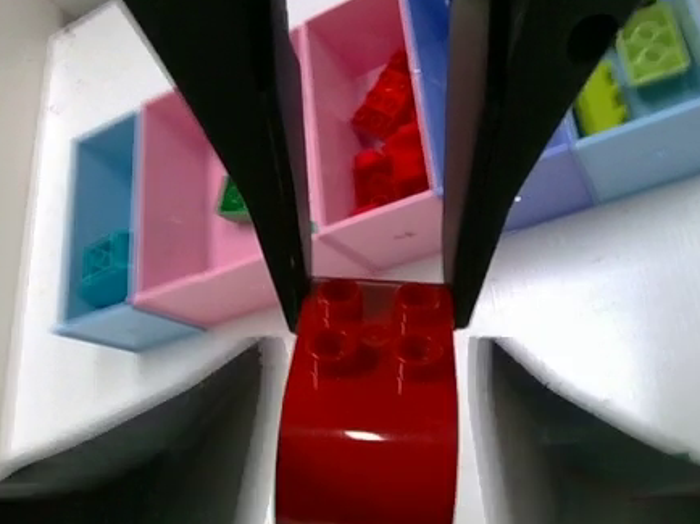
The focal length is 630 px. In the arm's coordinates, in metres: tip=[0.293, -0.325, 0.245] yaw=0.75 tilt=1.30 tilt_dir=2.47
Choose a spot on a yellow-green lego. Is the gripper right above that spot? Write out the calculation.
Yellow-green lego: pixel (602, 110)
Going straight down, the gripper lands at: (371, 350)
Error right in the picture ≈ 0.038 m
Error up in the picture ≈ 0.179 m
Picture right, in the arm's axes = (cos(yaw), sin(yaw)) = (cos(0.75), sin(0.75)) = (0.732, 0.682)
Picture up, in the arm's axes = (-sin(yaw), cos(yaw)) = (-0.682, 0.732)
Move = error right * picture right + error up * picture up = 0.038 * (0.732, 0.682) + 0.179 * (-0.682, 0.732) = (-0.094, 0.157) m
Goal = tip + move = (0.293, -0.325) + (-0.094, 0.157) = (0.199, -0.168) m
Length of the move = sqrt((-0.094)^2 + 0.157^2) = 0.183 m
Lined up (within 0.02 m)? 0.183 >= 0.02, so no
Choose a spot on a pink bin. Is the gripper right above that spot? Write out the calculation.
Pink bin: pixel (347, 42)
Going straight down, the gripper lands at: (371, 350)
Error right in the picture ≈ -0.122 m
Error up in the picture ≈ 0.282 m
Picture right, in the arm's axes = (cos(yaw), sin(yaw)) = (cos(0.75), sin(0.75)) = (0.732, 0.682)
Picture up, in the arm's axes = (-sin(yaw), cos(yaw)) = (-0.682, 0.732)
Move = error right * picture right + error up * picture up = -0.122 * (0.732, 0.682) + 0.282 * (-0.682, 0.732) = (-0.282, 0.123) m
Goal = tip + move = (0.293, -0.325) + (-0.282, 0.123) = (0.011, -0.202) m
Length of the move = sqrt((-0.282)^2 + 0.123^2) = 0.308 m
Lined up (within 0.02 m)? 0.308 >= 0.02, so no
